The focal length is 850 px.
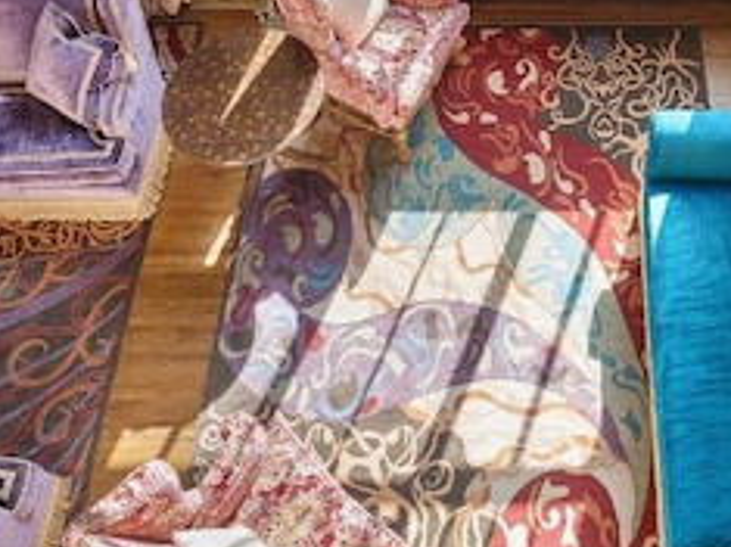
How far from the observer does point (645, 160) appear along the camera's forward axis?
123 inches

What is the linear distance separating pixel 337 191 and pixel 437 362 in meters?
0.93

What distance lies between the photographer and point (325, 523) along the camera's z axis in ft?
9.01

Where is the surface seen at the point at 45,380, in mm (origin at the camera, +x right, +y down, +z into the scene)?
(-1130, 368, 3532)

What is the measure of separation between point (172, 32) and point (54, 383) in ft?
5.80

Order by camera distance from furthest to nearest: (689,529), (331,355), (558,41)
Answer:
(558,41)
(331,355)
(689,529)

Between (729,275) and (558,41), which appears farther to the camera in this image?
(558,41)

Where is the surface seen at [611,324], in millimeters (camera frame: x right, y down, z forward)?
(975, 199, 3273)

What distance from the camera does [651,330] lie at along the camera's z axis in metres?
2.85

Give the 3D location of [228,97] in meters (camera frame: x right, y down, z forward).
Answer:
(-0.52, -0.72, 3.53)

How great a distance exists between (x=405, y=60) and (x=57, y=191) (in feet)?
4.83

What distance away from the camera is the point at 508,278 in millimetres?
3452

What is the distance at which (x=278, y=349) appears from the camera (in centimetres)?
345

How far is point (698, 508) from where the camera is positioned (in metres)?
2.46

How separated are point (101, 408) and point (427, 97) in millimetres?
1855

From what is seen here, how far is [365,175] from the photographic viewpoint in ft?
12.5

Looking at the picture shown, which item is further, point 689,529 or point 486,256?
point 486,256

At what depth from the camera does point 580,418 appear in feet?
10.2

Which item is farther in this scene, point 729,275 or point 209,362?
point 209,362

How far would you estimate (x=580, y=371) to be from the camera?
10.5ft

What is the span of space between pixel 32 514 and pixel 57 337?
790 mm

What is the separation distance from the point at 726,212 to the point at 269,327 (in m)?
1.81

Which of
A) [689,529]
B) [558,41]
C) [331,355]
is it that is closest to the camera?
[689,529]
